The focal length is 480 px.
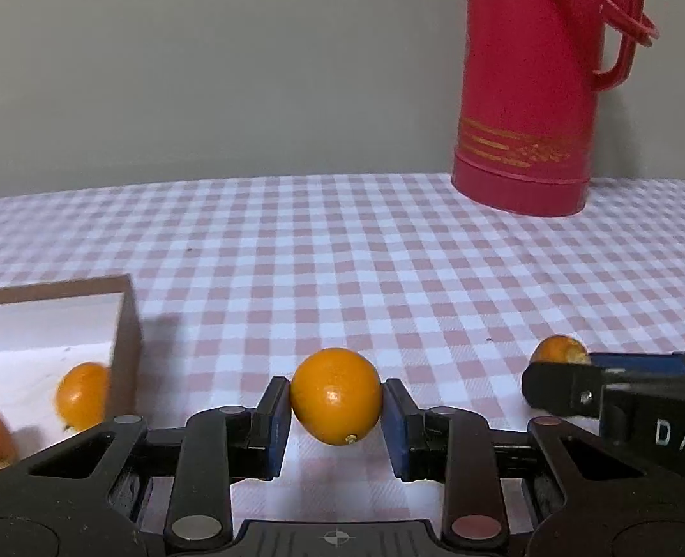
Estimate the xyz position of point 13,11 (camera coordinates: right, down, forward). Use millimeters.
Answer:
(-400, -325, 409)

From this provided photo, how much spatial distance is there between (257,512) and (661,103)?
2.248ft

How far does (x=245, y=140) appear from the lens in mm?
528

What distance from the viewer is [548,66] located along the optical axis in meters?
0.369

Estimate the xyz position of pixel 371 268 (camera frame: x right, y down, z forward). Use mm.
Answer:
(22, -7, 351)

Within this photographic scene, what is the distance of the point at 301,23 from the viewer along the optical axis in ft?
1.530

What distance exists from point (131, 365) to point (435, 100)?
44.1 cm

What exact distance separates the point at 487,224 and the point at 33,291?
365 millimetres

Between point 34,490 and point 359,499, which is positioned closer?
point 34,490

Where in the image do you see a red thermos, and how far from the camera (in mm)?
[535, 43], 361 mm

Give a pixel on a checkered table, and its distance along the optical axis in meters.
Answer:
(400, 248), 0.379 meters

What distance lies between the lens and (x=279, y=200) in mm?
461

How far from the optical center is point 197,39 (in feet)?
1.522

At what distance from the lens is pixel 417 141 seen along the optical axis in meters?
0.544

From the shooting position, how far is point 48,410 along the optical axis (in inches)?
8.37

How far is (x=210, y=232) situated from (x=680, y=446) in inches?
14.80

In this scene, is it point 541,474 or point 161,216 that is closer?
point 541,474

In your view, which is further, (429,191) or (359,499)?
(429,191)

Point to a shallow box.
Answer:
(127, 338)

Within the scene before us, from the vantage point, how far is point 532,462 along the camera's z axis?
8.8 centimetres
